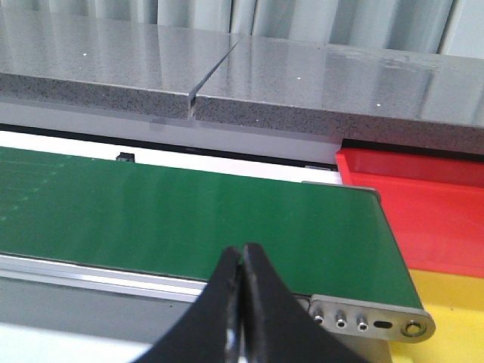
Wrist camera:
Input: To bring the green conveyor belt at 126,215 to the yellow tray at 452,298, should the robot move it toward the left or the right side of the image?
Output: Right.
Input: Within the camera frame, is the green conveyor belt at 126,215 situated up or down from the yellow tray at 452,298?
Output: Up.
